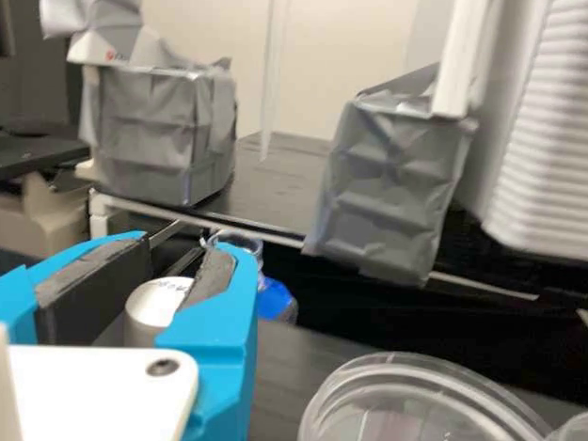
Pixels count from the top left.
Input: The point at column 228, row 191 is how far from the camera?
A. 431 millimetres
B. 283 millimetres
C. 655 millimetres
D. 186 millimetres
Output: A
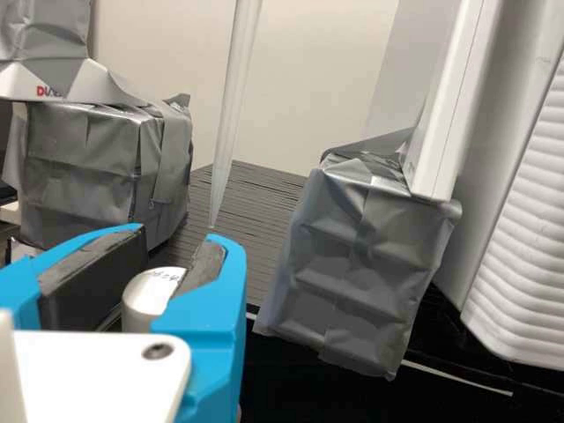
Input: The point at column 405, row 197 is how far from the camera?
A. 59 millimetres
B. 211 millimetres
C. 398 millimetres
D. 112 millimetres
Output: B
